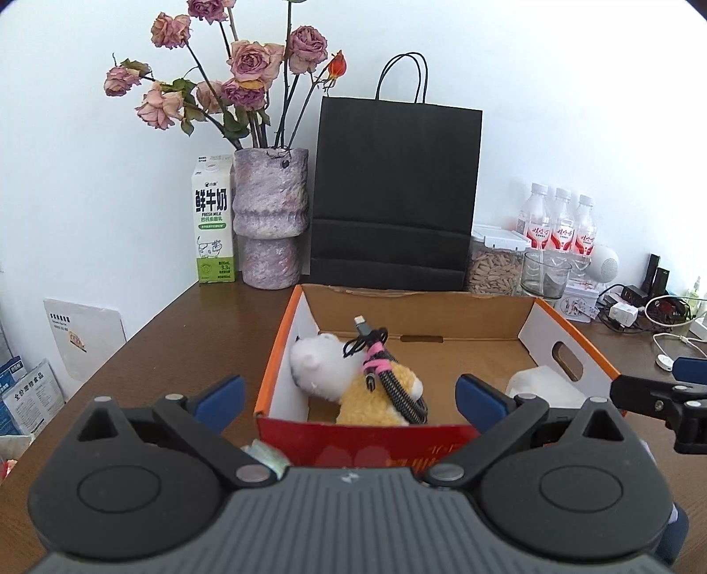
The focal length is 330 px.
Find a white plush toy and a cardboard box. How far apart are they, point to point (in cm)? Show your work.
White plush toy: pixel (322, 373), depth ≈ 26.9 cm
Cardboard box: pixel (445, 335), depth ≈ 43.8 cm
Offset across the image ≈ 15.3 cm
Depth offset = 43.8 - 26.9 = 16.9 cm
Straight-line distance = sqrt(offset across the image^2 + depth offset^2) = sqrt(15.3^2 + 16.9^2) = 22.8 cm
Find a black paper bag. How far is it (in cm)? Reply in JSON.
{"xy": [396, 166], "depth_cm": 47.7}
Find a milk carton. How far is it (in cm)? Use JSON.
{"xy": [212, 180], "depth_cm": 51.5}
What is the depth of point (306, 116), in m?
0.54
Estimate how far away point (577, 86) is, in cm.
46.4
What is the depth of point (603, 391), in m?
0.25
